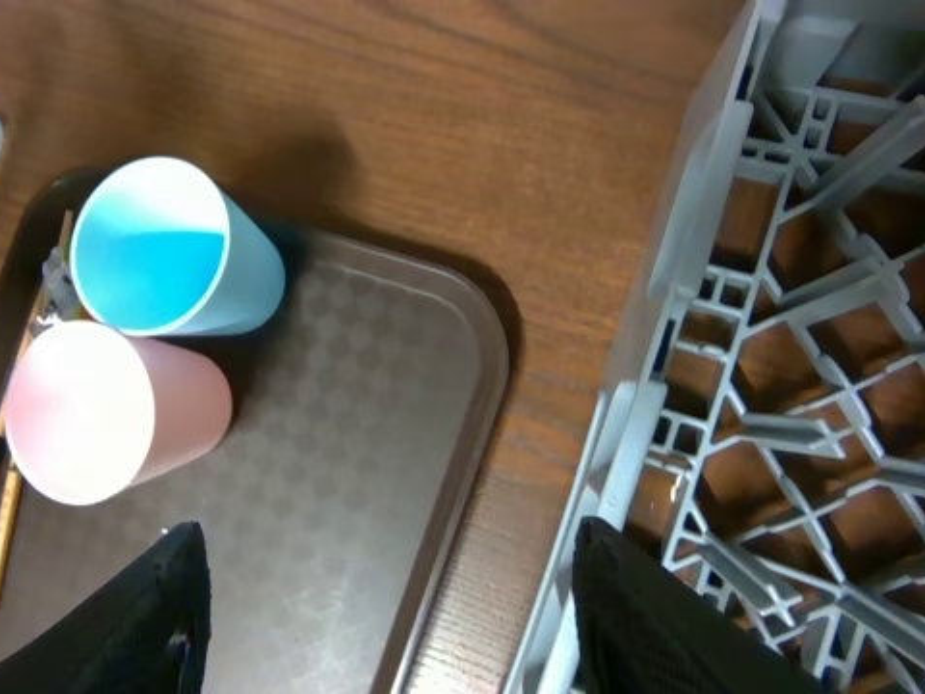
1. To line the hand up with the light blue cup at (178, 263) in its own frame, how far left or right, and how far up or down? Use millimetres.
left by 113, down by 23
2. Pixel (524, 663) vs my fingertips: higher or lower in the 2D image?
Lower
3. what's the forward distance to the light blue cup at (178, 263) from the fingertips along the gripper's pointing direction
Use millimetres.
234
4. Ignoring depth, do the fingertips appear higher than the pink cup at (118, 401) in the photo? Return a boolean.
False
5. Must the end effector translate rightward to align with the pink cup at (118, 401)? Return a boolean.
False
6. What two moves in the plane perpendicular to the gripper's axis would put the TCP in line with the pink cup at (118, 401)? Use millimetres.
left by 117, down by 59
